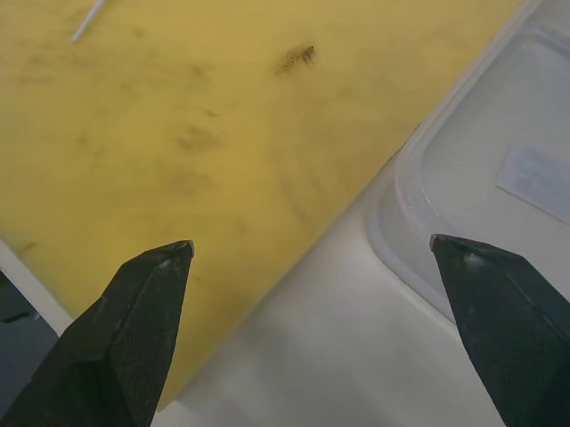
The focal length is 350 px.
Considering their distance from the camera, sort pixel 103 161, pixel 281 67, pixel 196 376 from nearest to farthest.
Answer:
1. pixel 196 376
2. pixel 103 161
3. pixel 281 67

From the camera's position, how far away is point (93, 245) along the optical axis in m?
0.135

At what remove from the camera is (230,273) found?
13.6 centimetres

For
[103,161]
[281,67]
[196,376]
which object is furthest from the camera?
[281,67]

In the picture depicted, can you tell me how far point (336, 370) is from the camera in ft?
0.447

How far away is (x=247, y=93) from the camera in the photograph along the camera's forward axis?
0.545ft

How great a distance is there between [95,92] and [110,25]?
0.041 m

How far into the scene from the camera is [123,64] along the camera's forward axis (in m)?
0.165

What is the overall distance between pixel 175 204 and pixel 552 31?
0.789ft

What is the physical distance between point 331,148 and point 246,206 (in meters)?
0.049

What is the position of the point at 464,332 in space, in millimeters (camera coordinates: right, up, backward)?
(45, -30, -86)

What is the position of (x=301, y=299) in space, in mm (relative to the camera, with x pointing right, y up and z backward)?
(7, -35, -142)

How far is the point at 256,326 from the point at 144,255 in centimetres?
6.6

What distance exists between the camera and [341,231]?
153 millimetres

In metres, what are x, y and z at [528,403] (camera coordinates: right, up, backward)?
(0.046, -0.036, -0.066)

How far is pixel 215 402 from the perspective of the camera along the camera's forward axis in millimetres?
126

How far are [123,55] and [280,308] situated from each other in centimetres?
14.1

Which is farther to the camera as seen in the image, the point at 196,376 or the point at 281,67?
the point at 281,67

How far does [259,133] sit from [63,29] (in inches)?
4.38

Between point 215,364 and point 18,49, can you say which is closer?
point 215,364

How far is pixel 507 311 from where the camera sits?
0.233 ft

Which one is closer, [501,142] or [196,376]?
[196,376]

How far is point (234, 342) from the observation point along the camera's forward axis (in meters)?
0.132
